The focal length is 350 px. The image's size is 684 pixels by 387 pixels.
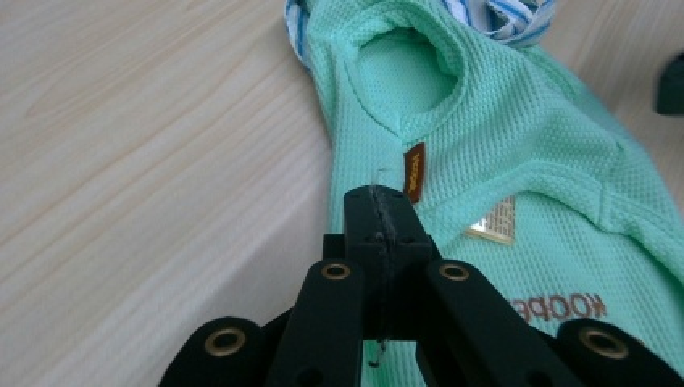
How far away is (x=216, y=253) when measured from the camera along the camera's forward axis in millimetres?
144

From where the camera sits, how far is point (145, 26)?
19.4 centimetres

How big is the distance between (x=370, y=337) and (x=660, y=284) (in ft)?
0.493

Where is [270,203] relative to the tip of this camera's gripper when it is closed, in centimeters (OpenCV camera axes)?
(-4.1, -0.3, 4.1)

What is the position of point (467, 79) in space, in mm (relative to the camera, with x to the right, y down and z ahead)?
(58, -53, 161)

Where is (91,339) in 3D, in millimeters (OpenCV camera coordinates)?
(-92, 54, 128)

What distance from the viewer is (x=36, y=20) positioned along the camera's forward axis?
0.623ft

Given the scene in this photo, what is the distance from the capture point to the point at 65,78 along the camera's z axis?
0.175m

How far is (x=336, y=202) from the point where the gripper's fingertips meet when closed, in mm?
37

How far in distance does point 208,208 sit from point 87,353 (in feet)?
0.220

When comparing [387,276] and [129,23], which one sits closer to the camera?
[387,276]

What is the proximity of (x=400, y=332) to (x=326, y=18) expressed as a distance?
6.05 inches

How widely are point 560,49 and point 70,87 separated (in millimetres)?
272

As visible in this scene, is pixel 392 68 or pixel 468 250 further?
pixel 392 68

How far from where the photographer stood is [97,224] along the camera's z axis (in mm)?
145

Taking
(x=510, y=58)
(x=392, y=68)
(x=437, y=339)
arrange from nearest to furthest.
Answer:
(x=437, y=339) < (x=510, y=58) < (x=392, y=68)

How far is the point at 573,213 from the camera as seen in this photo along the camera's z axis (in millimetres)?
163

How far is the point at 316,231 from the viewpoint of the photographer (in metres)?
0.150

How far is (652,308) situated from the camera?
14.6 centimetres

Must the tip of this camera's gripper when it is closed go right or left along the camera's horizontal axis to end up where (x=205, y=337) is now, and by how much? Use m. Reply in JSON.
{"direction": "left", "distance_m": 0.032}

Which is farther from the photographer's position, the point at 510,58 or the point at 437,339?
the point at 510,58

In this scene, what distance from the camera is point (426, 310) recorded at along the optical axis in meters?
0.073

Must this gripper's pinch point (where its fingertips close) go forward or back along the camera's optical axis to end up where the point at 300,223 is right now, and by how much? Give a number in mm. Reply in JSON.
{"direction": "forward", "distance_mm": 38}

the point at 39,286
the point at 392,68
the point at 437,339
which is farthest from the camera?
the point at 392,68

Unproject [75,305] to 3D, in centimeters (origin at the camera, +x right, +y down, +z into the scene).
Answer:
(-10.2, 4.3, 13.2)

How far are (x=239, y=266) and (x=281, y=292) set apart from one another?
20mm

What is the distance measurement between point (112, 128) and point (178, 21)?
0.248 ft
